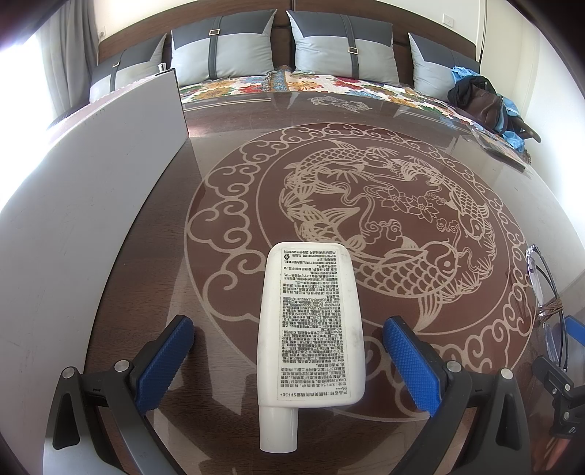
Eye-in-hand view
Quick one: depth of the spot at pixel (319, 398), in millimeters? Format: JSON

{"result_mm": 77}

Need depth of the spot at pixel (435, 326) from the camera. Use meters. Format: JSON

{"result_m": 0.110}

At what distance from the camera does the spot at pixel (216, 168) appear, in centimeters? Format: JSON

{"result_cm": 20.0}

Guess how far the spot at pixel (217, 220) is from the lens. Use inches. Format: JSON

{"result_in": 6.3}

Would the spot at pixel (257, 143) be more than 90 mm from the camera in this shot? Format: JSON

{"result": true}

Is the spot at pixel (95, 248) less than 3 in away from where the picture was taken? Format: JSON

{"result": false}

